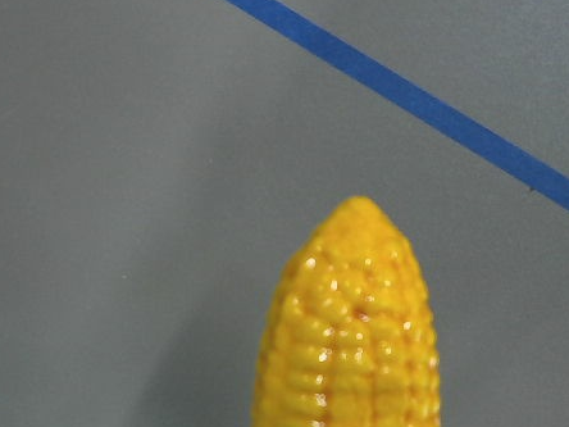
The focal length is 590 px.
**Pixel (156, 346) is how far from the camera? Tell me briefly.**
The distance from the camera to pixel (156, 346) is 0.253 metres.

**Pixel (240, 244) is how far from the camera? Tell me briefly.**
The distance from the camera to pixel (240, 244) is 0.247 metres.

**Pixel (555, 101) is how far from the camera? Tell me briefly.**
The distance from the camera to pixel (555, 101) is 0.230 metres.

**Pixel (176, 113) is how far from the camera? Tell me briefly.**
The distance from the camera to pixel (176, 113) is 0.249 metres.

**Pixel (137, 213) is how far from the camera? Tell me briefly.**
The distance from the camera to pixel (137, 213) is 0.253 metres.

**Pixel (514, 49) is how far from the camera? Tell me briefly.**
The distance from the camera to pixel (514, 49) is 0.231 metres.

